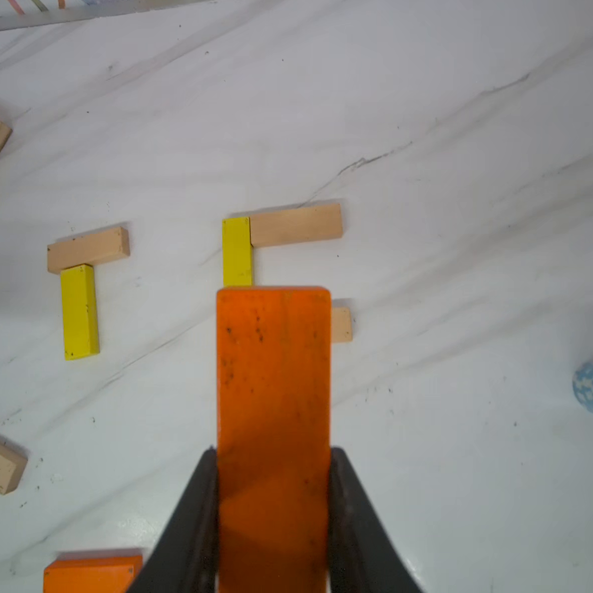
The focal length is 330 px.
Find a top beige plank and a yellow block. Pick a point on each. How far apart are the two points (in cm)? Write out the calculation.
Top beige plank: pixel (309, 224), depth ≈ 32.4 cm
Yellow block: pixel (80, 317), depth ≈ 34.2 cm
Difference in the image plane ≈ 24.8 cm
Depth difference = 34.2 - 32.4 = 1.8 cm
Distance = √(difference in the image plane² + depth difference²) = √(24.8² + 1.8²) = 24.9 cm
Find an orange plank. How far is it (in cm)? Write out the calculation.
Position in the image: (273, 321)
Opposite edges: (218, 440), (329, 440)
Span in the image = 329 - 218 = 111 px
True span ≈ 2.7 cm
Distance from the camera = focal length × true span / span in the image = 330 × 2.7 / 111 = 8.0 cm
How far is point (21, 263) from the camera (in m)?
0.384
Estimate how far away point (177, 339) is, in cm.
33.6
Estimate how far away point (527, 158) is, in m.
0.318
